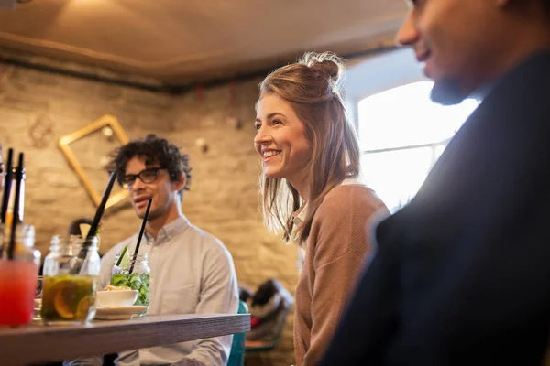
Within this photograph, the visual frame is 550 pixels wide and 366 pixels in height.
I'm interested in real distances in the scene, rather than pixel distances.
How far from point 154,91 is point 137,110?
0.28 metres

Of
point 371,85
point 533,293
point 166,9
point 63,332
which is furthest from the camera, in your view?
point 371,85

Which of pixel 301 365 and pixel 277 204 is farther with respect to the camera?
pixel 277 204

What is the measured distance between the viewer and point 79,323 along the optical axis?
1.06 meters

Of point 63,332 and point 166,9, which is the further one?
point 166,9

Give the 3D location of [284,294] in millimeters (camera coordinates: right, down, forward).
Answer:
(77, 894, 4469)

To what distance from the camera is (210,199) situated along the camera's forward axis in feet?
17.9

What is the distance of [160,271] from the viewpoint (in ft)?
8.07

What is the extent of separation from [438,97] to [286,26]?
12.6 ft

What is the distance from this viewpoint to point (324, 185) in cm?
176

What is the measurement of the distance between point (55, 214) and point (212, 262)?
3.03m

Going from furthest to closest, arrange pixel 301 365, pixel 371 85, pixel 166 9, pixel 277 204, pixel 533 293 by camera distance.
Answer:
pixel 371 85
pixel 166 9
pixel 277 204
pixel 301 365
pixel 533 293

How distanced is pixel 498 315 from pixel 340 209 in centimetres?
91

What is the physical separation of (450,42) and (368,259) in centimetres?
72

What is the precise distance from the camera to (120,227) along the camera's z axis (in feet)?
17.2

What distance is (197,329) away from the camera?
1.29 metres

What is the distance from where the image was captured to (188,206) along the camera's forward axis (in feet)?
18.3

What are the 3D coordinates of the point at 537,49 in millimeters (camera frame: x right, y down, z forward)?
(344, -175, 729)

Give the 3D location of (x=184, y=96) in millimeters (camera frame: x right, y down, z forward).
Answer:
(-934, -896, 5758)

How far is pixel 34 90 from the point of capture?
16.3ft

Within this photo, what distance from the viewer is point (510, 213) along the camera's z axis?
1.97ft

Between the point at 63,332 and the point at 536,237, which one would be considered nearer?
the point at 536,237

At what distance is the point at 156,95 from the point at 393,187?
2585mm
